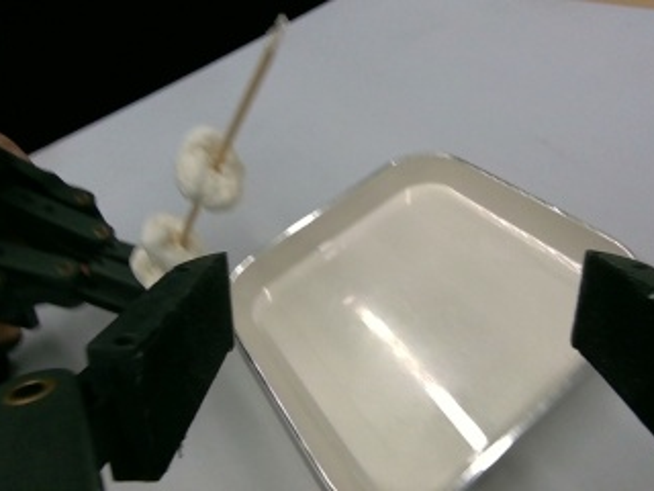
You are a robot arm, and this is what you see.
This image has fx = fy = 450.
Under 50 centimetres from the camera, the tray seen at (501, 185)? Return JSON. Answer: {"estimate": true}
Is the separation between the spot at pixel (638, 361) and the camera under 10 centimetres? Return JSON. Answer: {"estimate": true}
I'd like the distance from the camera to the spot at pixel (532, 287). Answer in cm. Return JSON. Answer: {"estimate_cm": 19.3}
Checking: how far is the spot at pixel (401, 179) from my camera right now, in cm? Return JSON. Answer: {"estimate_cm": 26.2}
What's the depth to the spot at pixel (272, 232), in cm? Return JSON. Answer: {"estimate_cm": 28.0}
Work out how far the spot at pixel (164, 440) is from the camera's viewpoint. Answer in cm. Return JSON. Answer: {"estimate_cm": 7.2}
